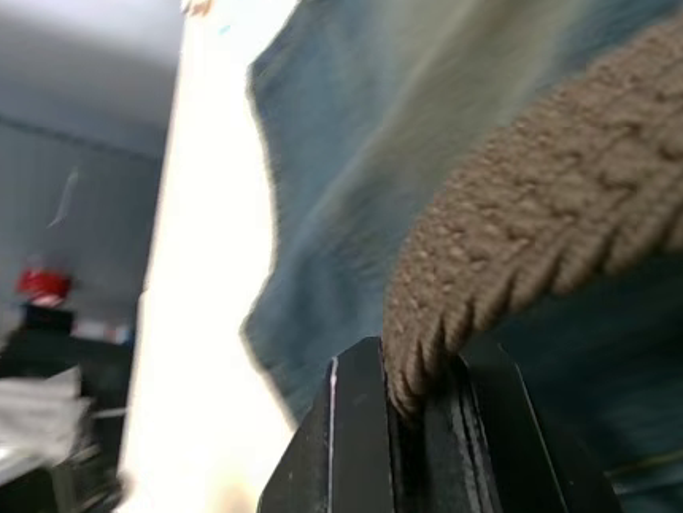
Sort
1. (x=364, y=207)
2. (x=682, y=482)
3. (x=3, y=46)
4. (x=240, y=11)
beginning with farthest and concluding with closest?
(x=3, y=46) → (x=240, y=11) → (x=364, y=207) → (x=682, y=482)

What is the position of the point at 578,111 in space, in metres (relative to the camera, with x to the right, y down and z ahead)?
(0.025, -0.015, 0.063)

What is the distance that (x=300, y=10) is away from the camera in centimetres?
33.5

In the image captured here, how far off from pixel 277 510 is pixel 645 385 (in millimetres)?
69

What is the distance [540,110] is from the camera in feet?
0.222

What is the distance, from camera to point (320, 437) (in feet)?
0.223

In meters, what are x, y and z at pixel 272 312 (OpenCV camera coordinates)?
(-0.027, 0.022, 0.244)

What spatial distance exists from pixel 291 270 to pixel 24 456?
108mm

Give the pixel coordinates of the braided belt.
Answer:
(639, 162)

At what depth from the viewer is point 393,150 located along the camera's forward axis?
184 mm

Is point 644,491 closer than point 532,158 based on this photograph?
No

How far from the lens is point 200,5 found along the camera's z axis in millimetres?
616

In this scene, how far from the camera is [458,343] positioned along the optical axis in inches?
2.60

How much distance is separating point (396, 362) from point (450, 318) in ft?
0.035

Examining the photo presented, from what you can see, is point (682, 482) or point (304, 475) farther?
point (682, 482)

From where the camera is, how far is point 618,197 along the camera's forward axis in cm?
5.6

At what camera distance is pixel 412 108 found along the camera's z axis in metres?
0.180

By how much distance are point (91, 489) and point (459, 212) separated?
201mm
